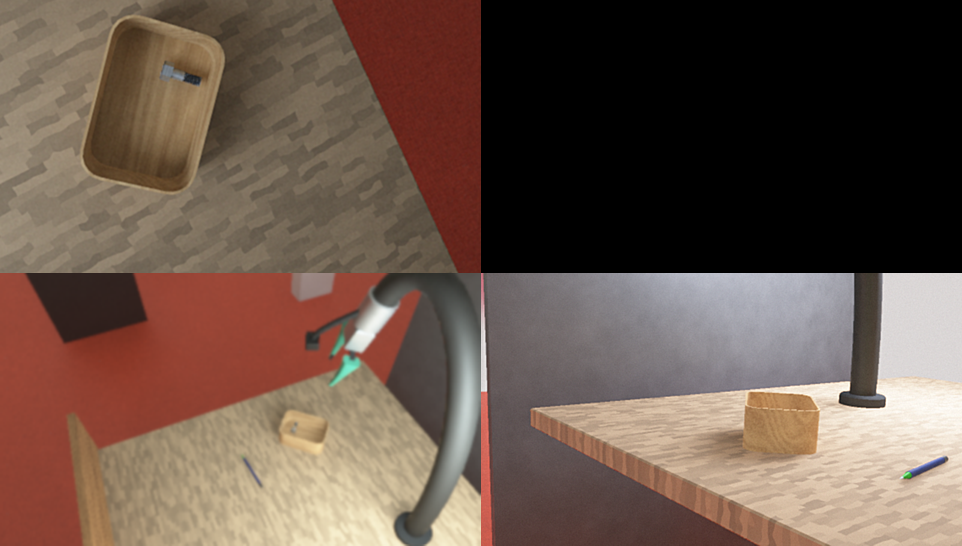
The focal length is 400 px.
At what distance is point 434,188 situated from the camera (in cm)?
127.2

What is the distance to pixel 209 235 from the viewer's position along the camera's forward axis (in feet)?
1.302

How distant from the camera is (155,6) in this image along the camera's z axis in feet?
1.179

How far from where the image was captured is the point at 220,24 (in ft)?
1.233

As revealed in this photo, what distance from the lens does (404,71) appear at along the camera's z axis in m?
1.204

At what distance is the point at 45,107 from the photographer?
0.346 m

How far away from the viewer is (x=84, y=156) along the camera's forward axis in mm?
318

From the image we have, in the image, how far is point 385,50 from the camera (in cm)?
118.2

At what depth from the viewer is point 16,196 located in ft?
1.143
